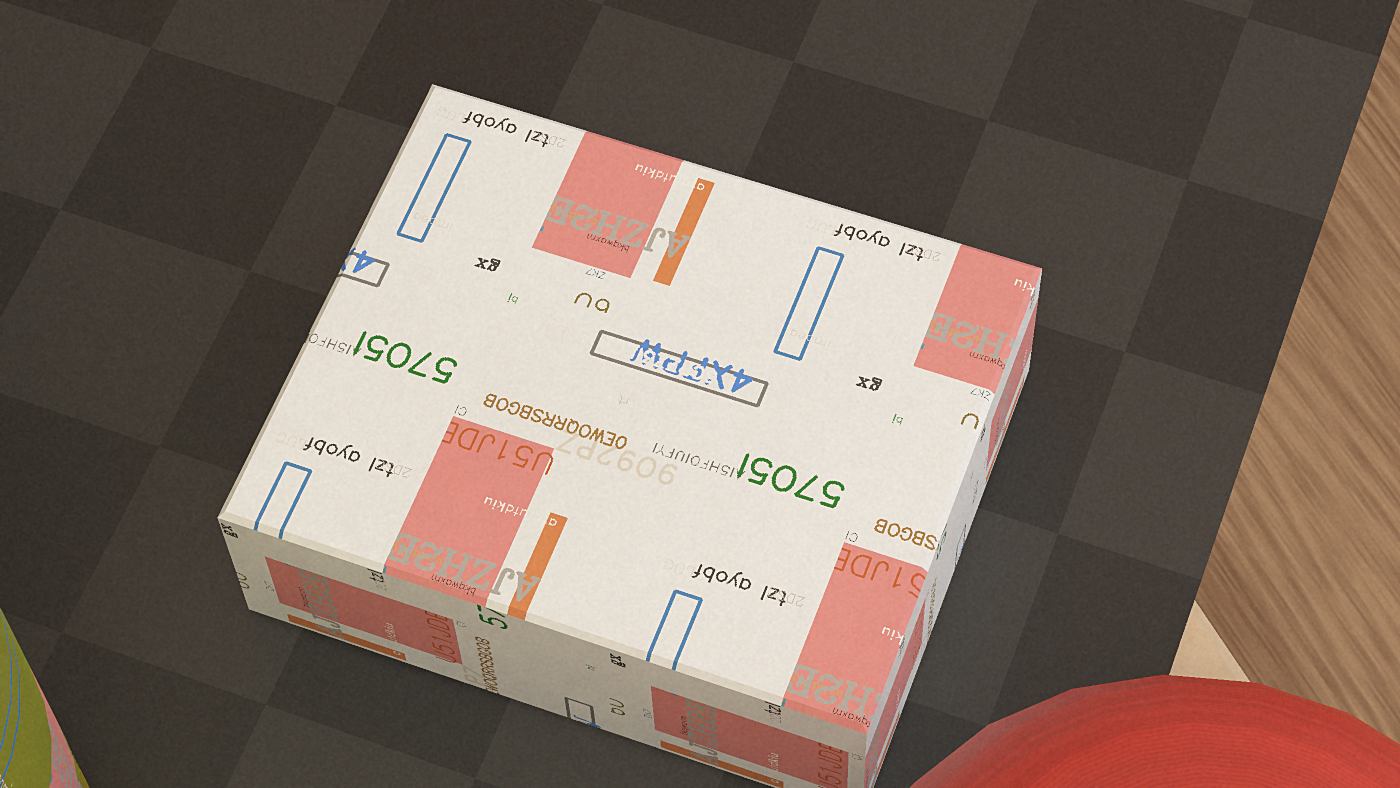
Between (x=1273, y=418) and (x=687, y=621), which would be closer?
(x=687, y=621)

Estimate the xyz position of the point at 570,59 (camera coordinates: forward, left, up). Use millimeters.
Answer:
(464, 18, 48)

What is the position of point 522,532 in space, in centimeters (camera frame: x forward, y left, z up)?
(39.6, 2.2, -1.7)

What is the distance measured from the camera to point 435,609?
39.9 centimetres

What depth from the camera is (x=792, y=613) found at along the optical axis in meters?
0.390

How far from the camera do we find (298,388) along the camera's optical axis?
407mm

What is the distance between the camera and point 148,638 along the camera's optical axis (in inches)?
16.59

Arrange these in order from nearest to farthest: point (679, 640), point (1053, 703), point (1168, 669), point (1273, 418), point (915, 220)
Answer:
point (1053, 703), point (679, 640), point (1168, 669), point (915, 220), point (1273, 418)

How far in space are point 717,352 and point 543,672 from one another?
4.5 centimetres

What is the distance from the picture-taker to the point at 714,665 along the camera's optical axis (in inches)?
15.23

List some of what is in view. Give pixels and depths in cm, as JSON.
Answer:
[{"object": "box", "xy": [637, 443], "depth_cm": 40.2}]

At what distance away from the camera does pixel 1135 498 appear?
0.428 m

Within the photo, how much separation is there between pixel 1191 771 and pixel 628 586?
0.284ft

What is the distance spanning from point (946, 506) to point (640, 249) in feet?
0.174

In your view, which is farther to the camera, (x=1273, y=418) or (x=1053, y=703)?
(x=1273, y=418)

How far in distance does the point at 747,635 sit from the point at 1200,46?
126mm

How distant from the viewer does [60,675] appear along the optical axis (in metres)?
0.419

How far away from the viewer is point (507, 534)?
39.6 centimetres
